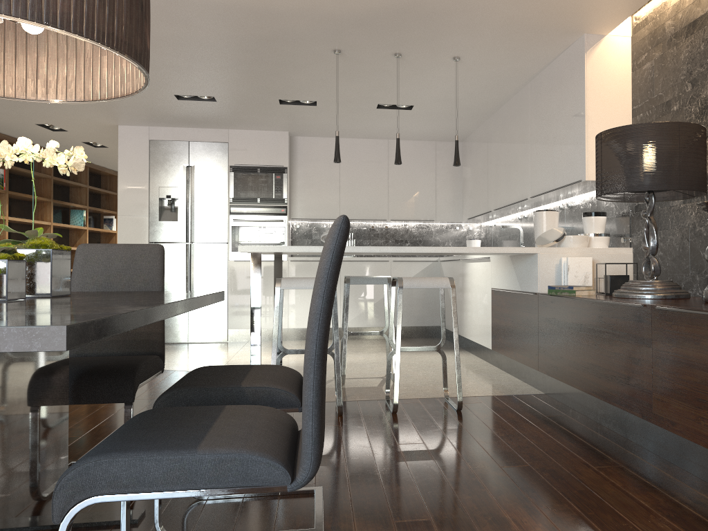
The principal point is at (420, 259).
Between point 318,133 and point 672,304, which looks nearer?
point 672,304

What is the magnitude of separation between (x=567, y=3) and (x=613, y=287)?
1.79 m

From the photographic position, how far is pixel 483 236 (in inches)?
318

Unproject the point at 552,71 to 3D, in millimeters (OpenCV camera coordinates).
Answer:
(1049, -1500, 4855)

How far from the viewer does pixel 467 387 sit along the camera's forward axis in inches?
172

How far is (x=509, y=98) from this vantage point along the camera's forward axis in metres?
5.87

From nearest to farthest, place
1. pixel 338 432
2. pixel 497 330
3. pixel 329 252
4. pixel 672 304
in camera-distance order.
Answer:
pixel 329 252 < pixel 672 304 < pixel 338 432 < pixel 497 330

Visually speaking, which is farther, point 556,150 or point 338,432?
point 556,150

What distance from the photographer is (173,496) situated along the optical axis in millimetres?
1197

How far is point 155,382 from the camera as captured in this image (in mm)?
4599

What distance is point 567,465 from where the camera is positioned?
2624 millimetres

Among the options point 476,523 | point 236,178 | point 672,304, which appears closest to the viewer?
point 476,523

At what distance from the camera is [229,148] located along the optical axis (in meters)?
7.15

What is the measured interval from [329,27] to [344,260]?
3.58m

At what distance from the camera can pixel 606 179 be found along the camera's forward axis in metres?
3.37

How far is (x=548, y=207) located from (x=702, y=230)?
2.34 m

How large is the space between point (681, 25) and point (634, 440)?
250 cm

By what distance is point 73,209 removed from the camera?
9.19m

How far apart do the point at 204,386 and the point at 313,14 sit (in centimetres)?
285

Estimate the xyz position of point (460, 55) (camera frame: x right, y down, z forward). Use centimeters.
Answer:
(31, -157, 470)

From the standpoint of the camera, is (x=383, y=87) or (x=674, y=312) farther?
(x=383, y=87)

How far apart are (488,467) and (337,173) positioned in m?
5.54

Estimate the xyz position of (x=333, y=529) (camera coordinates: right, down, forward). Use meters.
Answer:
(-0.29, 0.88, 1.98)
